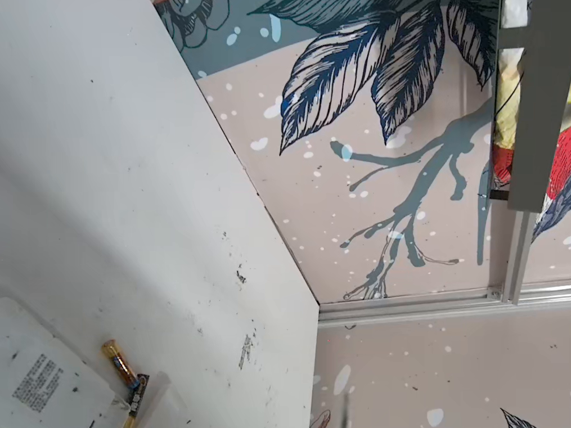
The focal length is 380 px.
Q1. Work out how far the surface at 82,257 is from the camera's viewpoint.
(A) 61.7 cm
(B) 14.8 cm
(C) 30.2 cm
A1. C

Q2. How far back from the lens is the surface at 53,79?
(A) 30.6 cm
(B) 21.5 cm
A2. A

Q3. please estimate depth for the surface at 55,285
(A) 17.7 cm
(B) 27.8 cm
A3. B

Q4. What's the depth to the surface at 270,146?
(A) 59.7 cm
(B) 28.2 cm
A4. A

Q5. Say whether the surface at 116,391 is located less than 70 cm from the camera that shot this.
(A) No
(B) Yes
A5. B

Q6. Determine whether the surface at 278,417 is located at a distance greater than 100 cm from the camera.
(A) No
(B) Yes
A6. A

